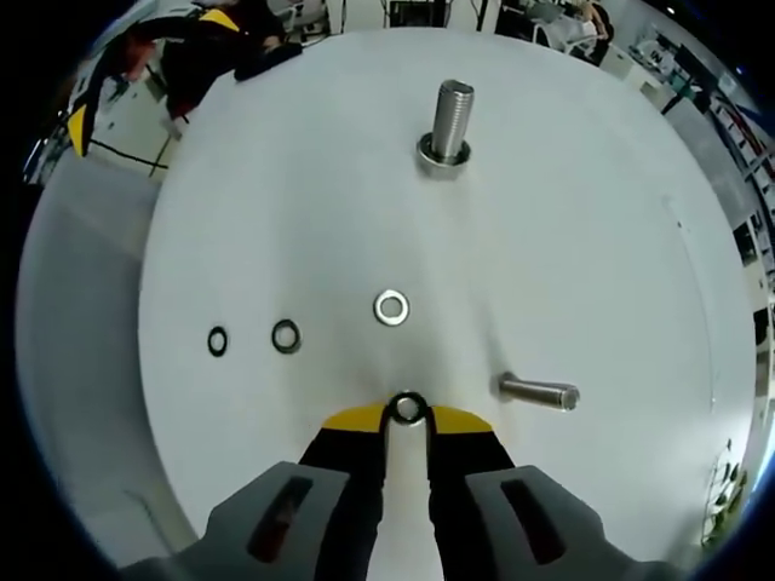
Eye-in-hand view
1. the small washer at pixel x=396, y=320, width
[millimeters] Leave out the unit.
18
